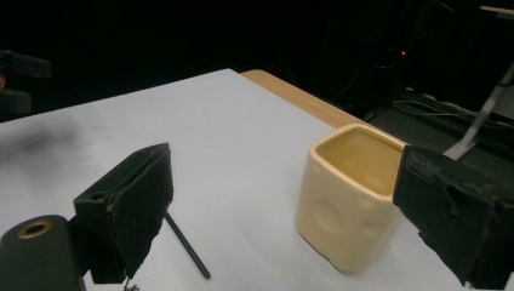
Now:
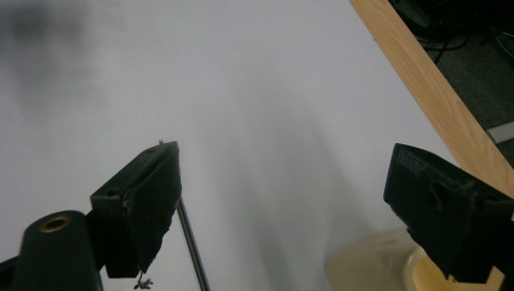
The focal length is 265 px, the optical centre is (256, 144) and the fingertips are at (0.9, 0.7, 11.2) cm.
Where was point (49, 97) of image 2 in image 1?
[53, 178]
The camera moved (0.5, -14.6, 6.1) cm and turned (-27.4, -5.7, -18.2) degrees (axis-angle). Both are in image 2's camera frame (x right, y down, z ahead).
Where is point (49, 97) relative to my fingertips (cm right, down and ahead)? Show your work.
Match in image 1: (53, 178)
Lens distortion: small
Without the rotation = (53, 178) rotated by (27.4, 5.7, 18.2) degrees = (92, -15)
Disparity in y = -15 − 97 = -112 px
Pixels from centre = -15 − 144 = -159 px
Depth = (focal length × move down − pixels from centre × move ahead) / disparity = (265 × (-14.6) − (-159) × 6.1) / (-112) = (-3869 − (-969.9)) / (-112) = -2899.1 / (-112) = 25.9 cm
Right of the camera ≈ -20.6 cm
Down from the camera ≈ -4.7 cm
Offset = (right, down, depth) − fingertips = (-20.6, -4.7, 25.9) − (0.9, 0.7, 11.2) = (-21.5, -5.4, 14.7) cm
Is that point where the fingertips would close? no
